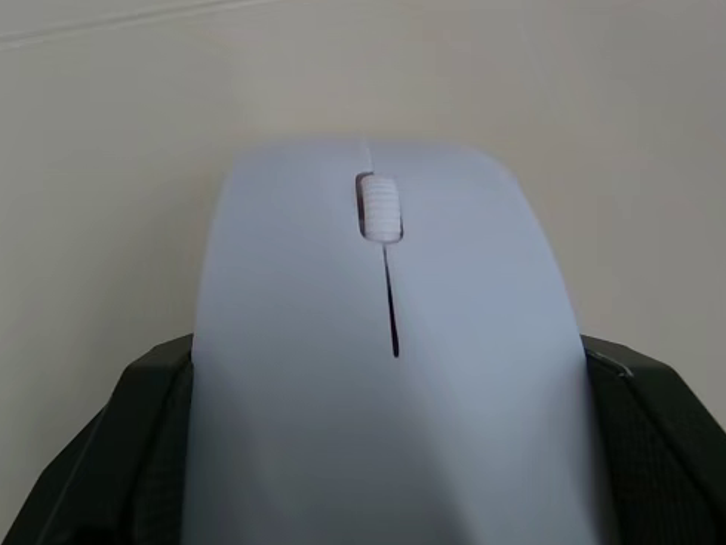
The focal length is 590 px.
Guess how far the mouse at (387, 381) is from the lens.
0.078 m

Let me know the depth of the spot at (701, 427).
0.069 m

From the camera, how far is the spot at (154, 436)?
0.066 m

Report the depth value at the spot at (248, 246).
0.091 m

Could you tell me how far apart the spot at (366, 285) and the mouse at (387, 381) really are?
0.015 m

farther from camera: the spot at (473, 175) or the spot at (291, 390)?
the spot at (473, 175)

